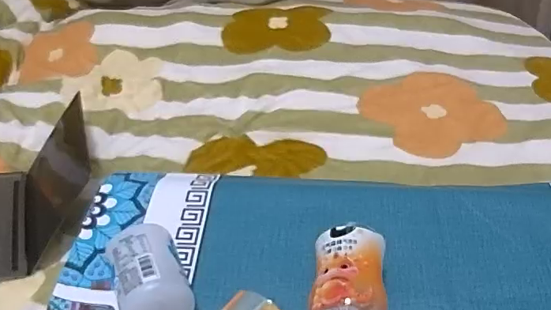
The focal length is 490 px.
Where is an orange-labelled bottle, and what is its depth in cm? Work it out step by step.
Pixel: (350, 291)
Endpoints: (312, 286), (384, 286)
Apparent size = 384 - 312 = 72 px
Real size ≈ 5.4 cm
Depth = focal length · real size / apparent size = 490 · 5.4 / 72 = 36.8 cm
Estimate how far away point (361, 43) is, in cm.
108.5
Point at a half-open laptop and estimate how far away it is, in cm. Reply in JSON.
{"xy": [6, 220], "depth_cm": 73.4}
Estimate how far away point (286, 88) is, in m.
0.97
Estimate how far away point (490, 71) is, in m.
1.04
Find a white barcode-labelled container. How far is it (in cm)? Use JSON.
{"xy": [150, 279], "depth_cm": 34.7}
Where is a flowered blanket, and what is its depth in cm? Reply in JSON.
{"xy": [385, 69], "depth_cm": 101.6}
